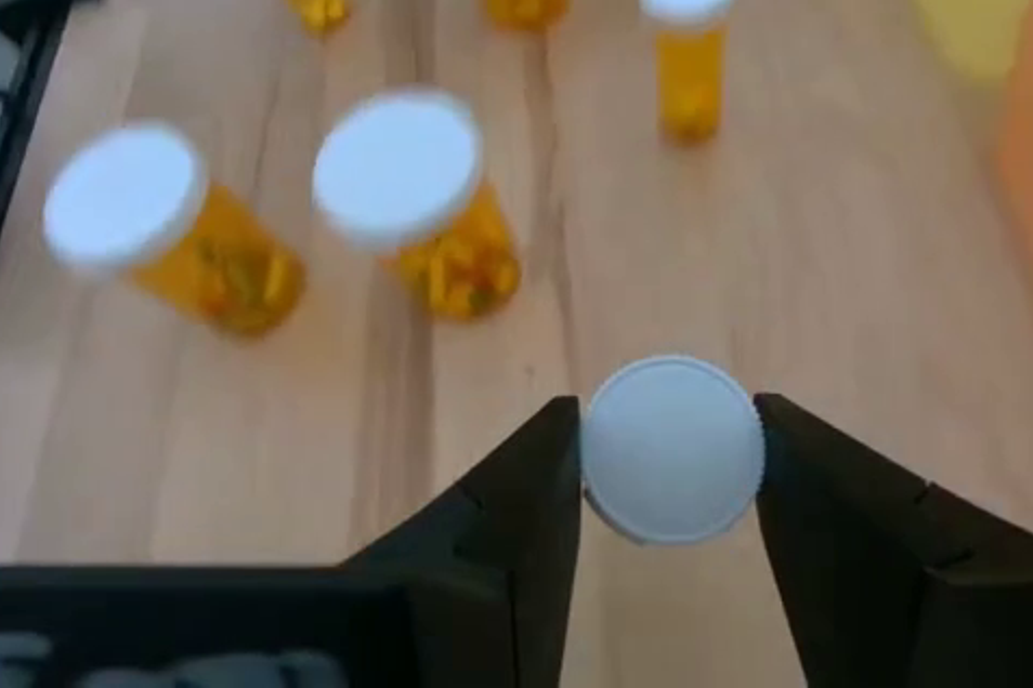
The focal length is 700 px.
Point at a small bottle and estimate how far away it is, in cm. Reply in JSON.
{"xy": [401, 189], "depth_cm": 18.2}
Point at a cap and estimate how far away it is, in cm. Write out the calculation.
Position in the image: (670, 420)
Edges: (672, 355), (672, 544)
Size in the image = 544 − 355 = 189 px
Real size ≈ 2.6 cm
Depth = focal length × real size / size in the image = 700 × 2.6 / 189 = 9.6 cm
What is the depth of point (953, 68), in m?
0.251
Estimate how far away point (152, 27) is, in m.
0.323
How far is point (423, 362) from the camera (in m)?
0.233
